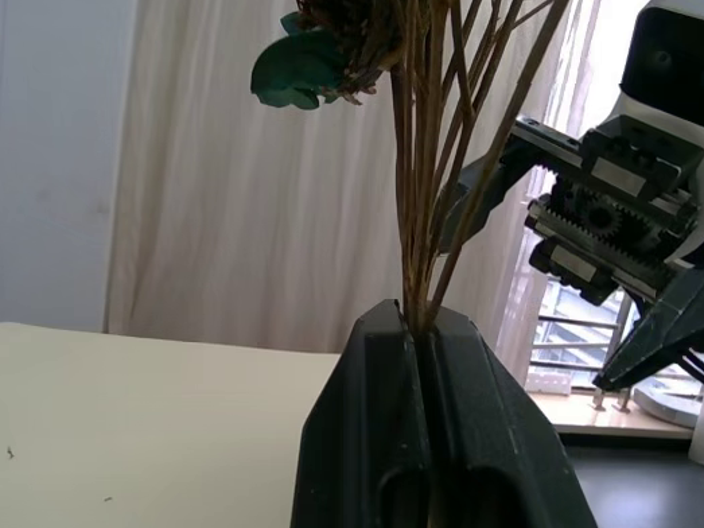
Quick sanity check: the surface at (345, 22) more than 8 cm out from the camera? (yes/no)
Yes
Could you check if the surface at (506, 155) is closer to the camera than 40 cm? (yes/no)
Yes
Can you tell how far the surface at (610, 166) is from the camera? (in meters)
0.187 m from the camera.
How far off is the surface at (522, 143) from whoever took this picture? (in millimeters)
The depth is 199 mm.
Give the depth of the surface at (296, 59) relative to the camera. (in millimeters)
Estimated at 115 mm.
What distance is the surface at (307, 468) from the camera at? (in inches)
It's roughly 2.6 in from the lens.
